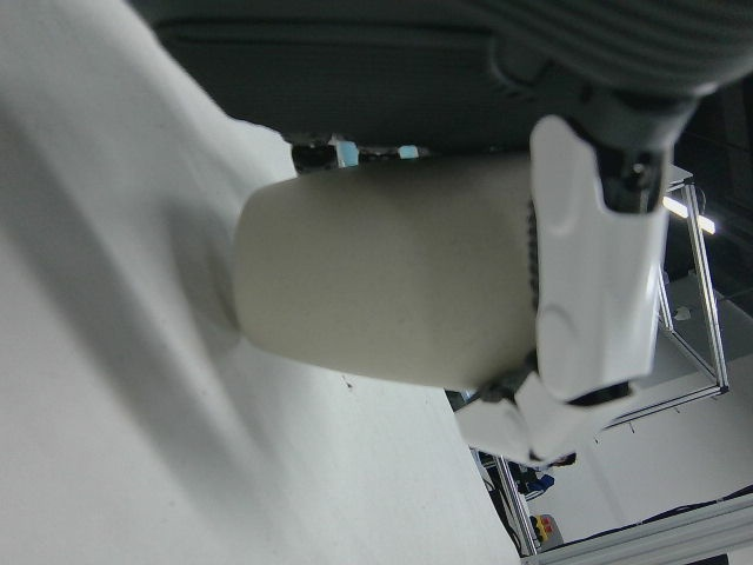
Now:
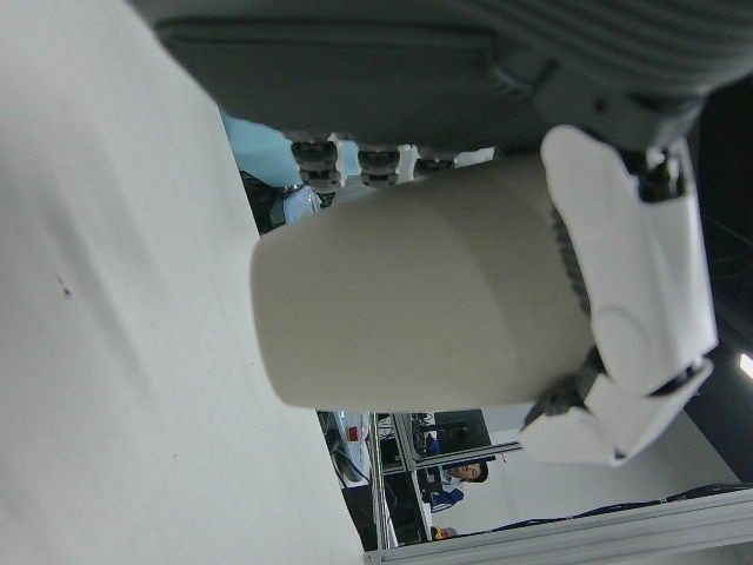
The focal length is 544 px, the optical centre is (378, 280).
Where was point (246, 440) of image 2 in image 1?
[444, 475]
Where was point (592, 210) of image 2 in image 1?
moved
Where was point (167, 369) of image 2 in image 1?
[399, 427]
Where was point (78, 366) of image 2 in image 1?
[370, 445]
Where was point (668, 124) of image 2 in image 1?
on the gripper
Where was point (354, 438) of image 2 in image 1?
hidden
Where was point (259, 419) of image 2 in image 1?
[444, 452]
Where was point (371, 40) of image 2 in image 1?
on the gripper
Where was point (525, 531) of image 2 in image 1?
[679, 521]
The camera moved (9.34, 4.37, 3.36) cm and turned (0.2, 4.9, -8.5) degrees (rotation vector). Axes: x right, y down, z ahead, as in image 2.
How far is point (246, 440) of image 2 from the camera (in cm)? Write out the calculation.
Same point in image 1: (444, 475)
Lens distortion: small
Corrected for the turn = (444, 475) rotated by (-0.2, -4.9, 8.5) degrees = (368, 480)
Shift in x = 368 - 246 = 122 px
Pixels from centre = 368 - 378 = -10 px
Depth = (focal length × move right - pixels from centre × move ahead) / shift = (544 × 9.34 - (-10) × 3.36) / 122 = (5080.96 - (-33.6)) / 122 = 5114.56 / 122 = 41.9 cm
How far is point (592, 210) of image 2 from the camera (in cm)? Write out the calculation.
Same point in image 1: it moved, so can't triangulate
Depth by eye ≈ 8.1 cm
